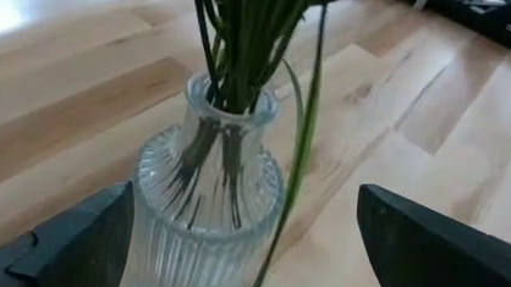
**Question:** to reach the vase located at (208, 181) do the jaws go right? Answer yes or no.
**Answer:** No

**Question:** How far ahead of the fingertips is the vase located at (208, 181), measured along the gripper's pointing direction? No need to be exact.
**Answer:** 1 inch in the pointing direction.

